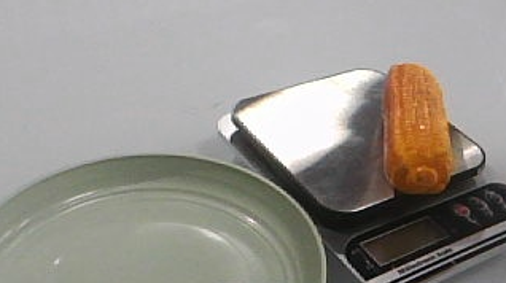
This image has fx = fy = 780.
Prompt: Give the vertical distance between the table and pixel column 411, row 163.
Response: 6.9 centimetres

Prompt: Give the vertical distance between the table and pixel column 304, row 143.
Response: 3.9 centimetres

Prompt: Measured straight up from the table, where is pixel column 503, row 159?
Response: 0.0 centimetres

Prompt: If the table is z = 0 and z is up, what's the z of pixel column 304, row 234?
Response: 2.8 centimetres

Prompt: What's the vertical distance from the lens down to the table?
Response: 33.6 centimetres

